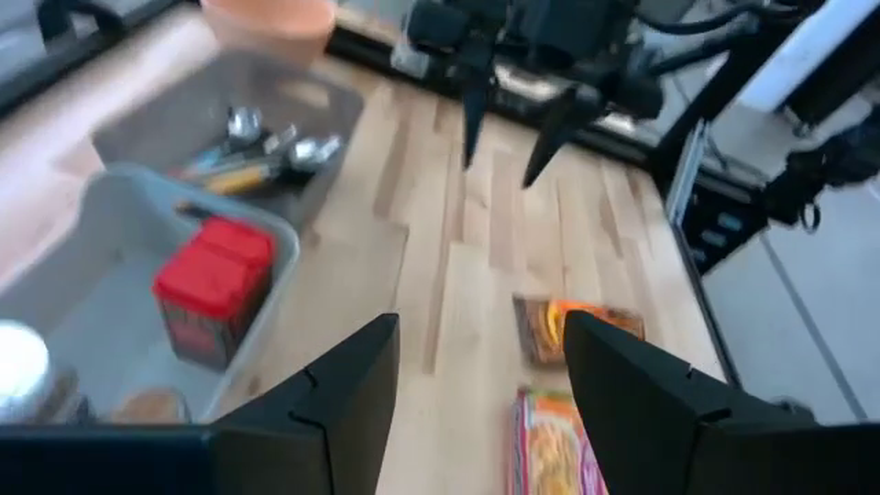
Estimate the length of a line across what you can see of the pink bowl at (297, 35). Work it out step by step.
True span: about 12.3 cm
Opposite edges: (215, 33), (330, 33)
Span in pixels = 330 - 215 = 115 px
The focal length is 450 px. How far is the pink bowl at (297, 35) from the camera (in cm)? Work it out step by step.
Depth = focal length * true span / span in pixels = 450 * 12.3 / 115 = 48.1 cm
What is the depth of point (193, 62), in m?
0.509
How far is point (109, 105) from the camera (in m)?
0.427
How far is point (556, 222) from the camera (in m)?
0.549
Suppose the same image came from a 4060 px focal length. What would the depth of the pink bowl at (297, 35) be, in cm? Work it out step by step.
Depth = focal length * true span / span in pixels = 4060 * 12.3 / 115 = 434.2 cm
